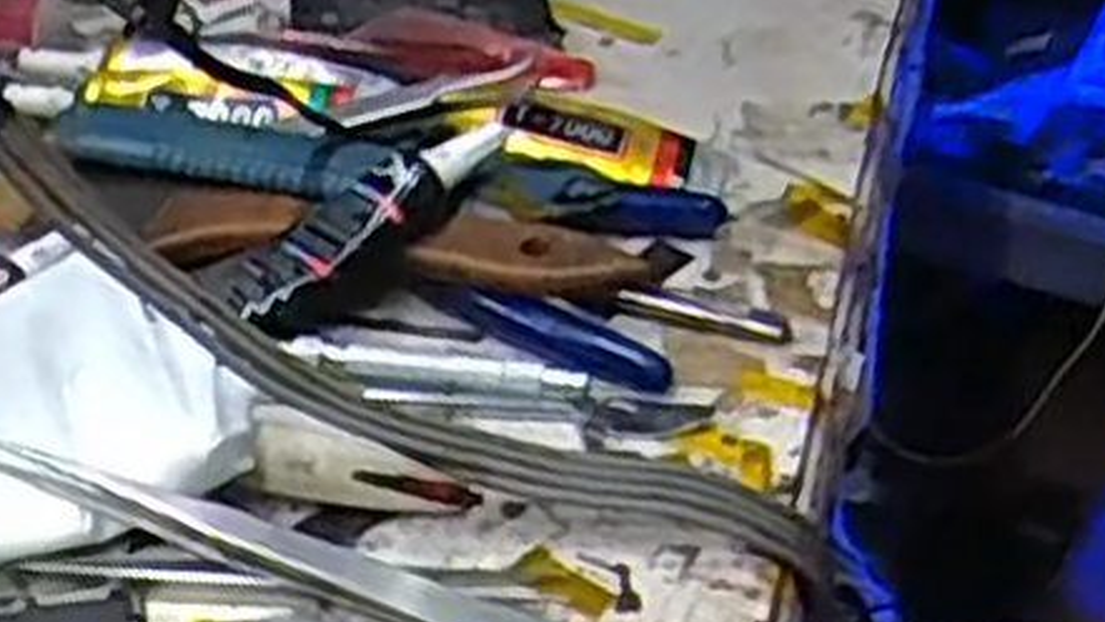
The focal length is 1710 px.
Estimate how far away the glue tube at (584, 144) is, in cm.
47.9
